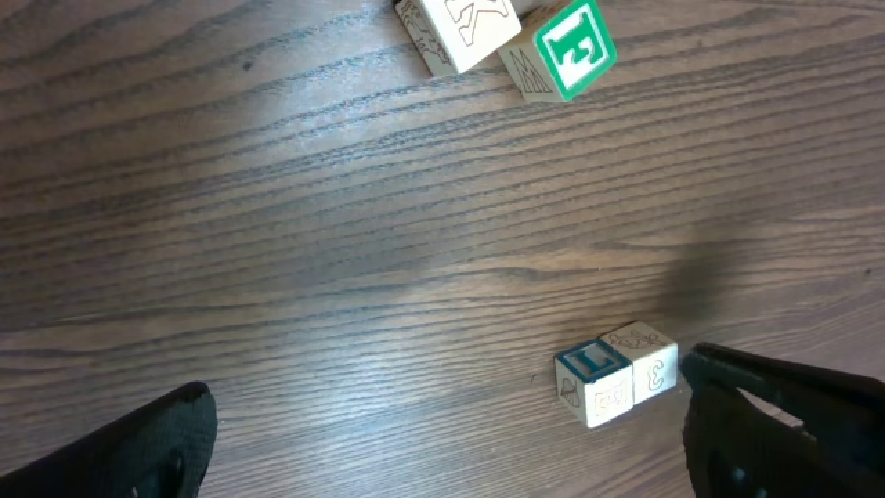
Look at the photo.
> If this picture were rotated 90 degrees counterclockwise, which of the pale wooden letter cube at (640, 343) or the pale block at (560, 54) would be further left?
The pale block
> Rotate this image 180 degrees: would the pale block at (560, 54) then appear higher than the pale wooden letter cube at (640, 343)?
No
